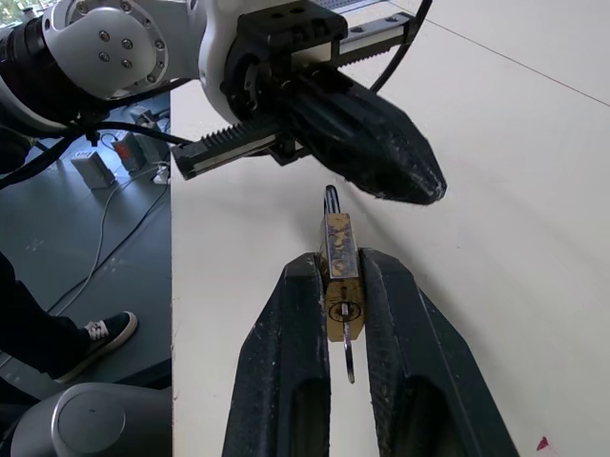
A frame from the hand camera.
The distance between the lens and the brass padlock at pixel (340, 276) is 8.7 centimetres.
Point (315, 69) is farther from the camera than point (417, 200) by 4.1 centimetres.
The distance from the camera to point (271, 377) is 6.0 centimetres.
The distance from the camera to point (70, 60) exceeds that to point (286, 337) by 13.1 centimetres.
